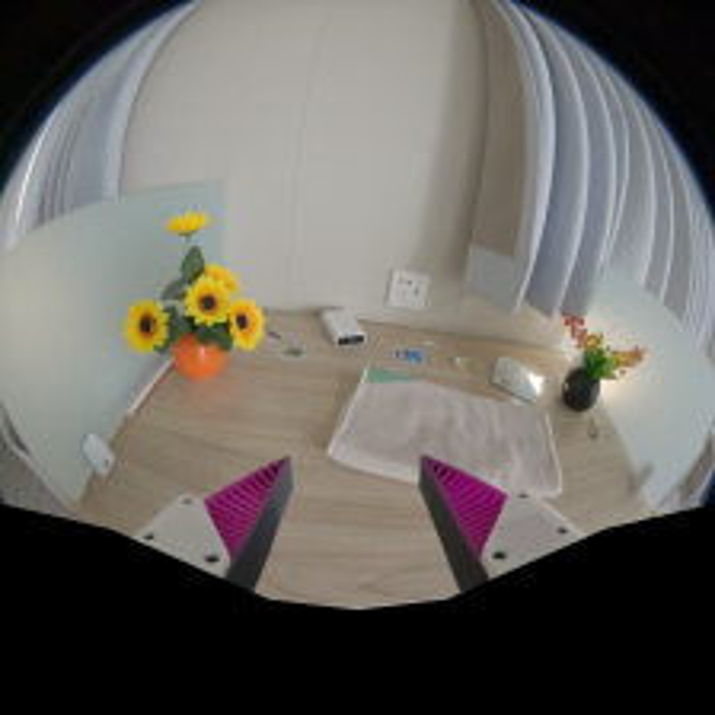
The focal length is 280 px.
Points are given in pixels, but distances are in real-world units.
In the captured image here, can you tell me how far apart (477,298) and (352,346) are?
1.101ft

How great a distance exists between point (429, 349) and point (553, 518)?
1.830ft

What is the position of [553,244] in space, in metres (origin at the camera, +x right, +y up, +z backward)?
(0.415, 0.238, -0.446)

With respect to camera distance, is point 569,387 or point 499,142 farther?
point 569,387

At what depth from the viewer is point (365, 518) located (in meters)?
0.28

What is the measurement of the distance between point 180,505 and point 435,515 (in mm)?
109

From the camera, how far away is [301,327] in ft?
2.03

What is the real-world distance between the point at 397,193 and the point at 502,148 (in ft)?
0.82

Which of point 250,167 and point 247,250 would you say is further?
point 247,250

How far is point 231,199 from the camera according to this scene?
1.661 feet

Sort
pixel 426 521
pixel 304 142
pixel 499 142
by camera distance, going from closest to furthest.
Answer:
pixel 426 521 → pixel 499 142 → pixel 304 142

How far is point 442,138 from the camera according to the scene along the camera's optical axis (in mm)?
427

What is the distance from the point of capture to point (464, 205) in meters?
0.51

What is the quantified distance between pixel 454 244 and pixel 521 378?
0.34 m

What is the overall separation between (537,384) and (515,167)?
47.7 cm

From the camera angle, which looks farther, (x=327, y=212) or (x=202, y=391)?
(x=327, y=212)

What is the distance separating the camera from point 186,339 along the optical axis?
36.8cm

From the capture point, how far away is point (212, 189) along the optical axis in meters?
0.44

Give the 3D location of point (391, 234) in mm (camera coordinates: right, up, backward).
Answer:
(71, 263, -561)

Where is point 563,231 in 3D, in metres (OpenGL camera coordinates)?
(0.426, 0.259, -0.413)

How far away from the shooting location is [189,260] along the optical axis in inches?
12.45

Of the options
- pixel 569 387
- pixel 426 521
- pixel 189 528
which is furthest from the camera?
pixel 569 387

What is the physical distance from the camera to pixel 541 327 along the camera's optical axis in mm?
679
